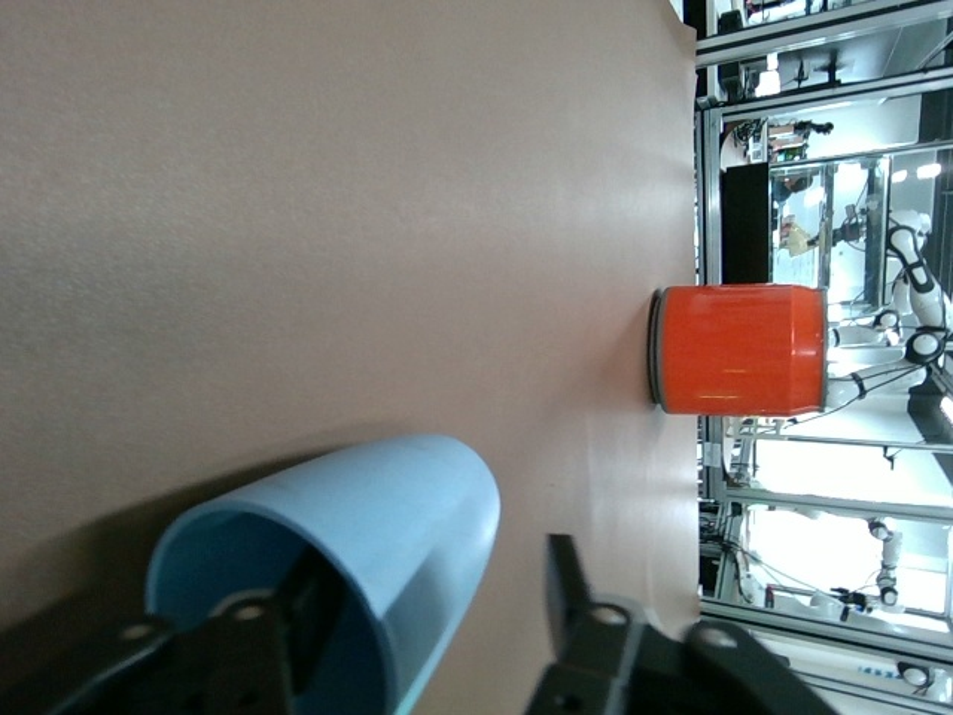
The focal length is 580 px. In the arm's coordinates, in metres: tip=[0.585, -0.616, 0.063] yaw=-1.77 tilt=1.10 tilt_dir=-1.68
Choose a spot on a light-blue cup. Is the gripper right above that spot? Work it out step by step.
Light-blue cup: pixel (402, 513)
Going straight down, the gripper lands at: (444, 582)
Error right in the image ≈ -0.011 m
Error up in the image ≈ 0.021 m
Image right, in the arm's axes = (cos(yaw), sin(yaw)) = (cos(-1.77), sin(-1.77)) = (-0.198, -0.980)
Image up, in the arm's axes = (-sin(yaw), cos(yaw)) = (0.980, -0.198)
Move = error right × image right + error up × image up = -0.011 × (-0.198, -0.980) + 0.021 × (0.980, -0.198) = (0.023, 0.007) m
Goal = tip + move = (0.585, -0.616) + (0.023, 0.007) = (0.608, -0.609) m
Length of the move = √(0.023² + 0.007²) = 0.024 m
Lined up (within 0.02 m)? 0.024 ≥ 0.02, so no
